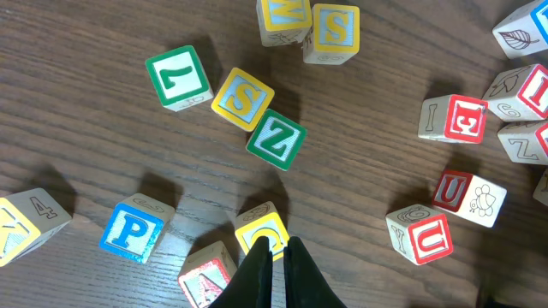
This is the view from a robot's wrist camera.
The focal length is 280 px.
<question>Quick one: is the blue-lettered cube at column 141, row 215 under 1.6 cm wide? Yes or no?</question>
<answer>No.</answer>
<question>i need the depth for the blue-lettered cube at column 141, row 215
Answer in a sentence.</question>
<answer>From the lens, the blue-lettered cube at column 141, row 215 is about 16.7 cm away.</answer>
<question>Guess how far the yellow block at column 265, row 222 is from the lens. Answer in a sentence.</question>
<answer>The yellow block at column 265, row 222 is at a depth of 17.6 cm.</answer>
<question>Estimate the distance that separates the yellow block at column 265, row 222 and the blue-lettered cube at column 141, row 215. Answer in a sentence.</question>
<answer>The yellow block at column 265, row 222 and the blue-lettered cube at column 141, row 215 sit about 7.5 cm from each other.</answer>
